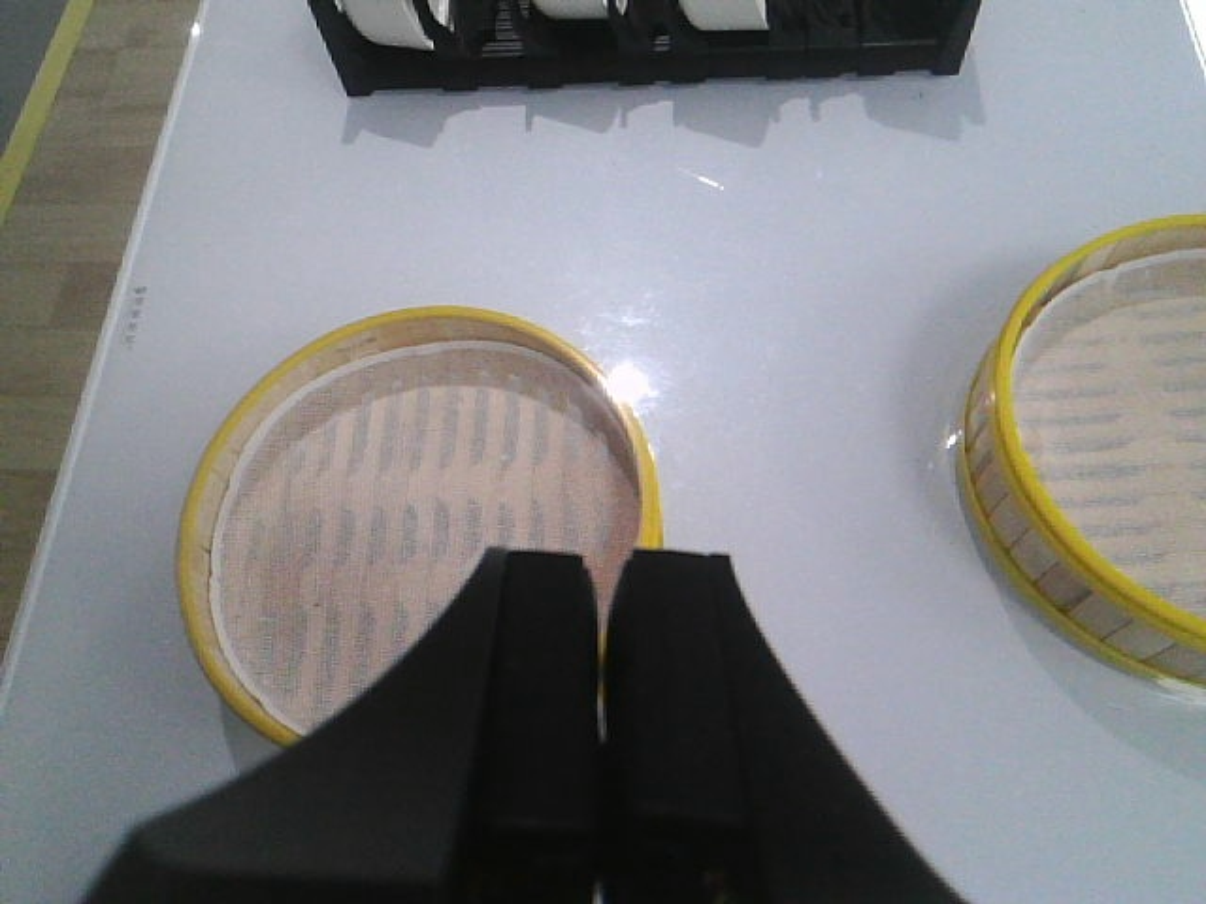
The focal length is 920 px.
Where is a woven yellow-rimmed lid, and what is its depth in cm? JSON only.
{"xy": [1082, 460], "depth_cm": 43.4}
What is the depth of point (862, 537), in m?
0.46
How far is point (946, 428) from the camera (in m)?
0.48
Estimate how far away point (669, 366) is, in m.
0.52
